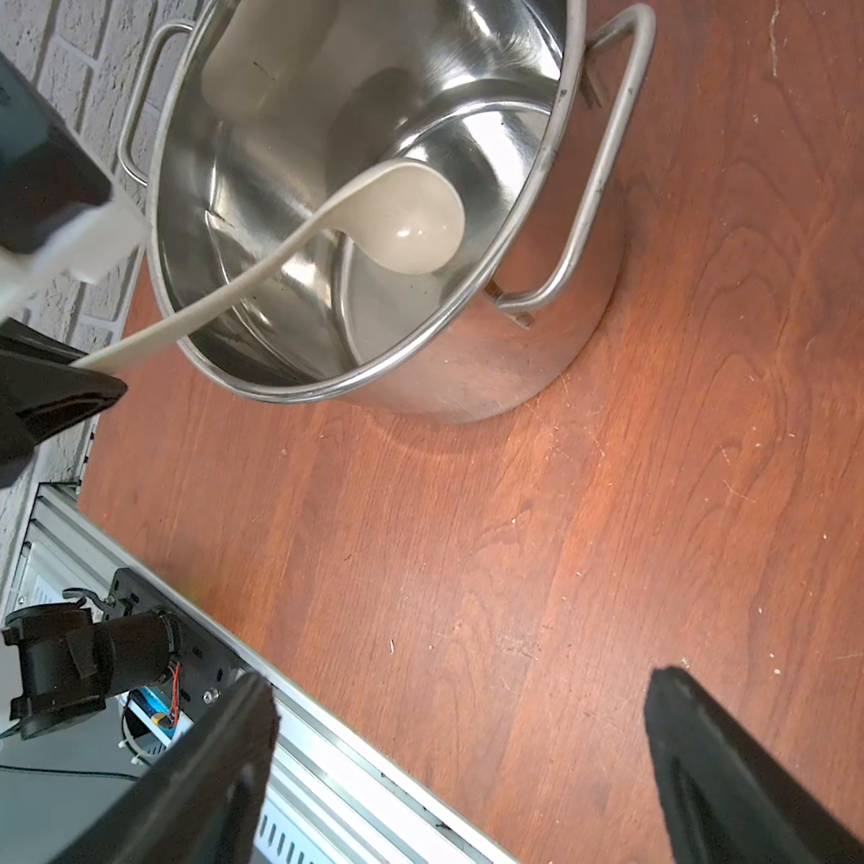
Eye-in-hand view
How far forward of the tool tip is the stockpot near (456,374), along the tool axis? [m] Use a full sentence.
Answer:
The remaining forward travel before the fingers are even with the stockpot near (456,374) is 0.177 meters.
teleop check: sideways distance from claw to the stockpot near (456,374)? [m] Use a full sentence.
Answer:
Centering the tool tip on the stockpot near (456,374) calls for a sideways translation of 0.007 meters left.
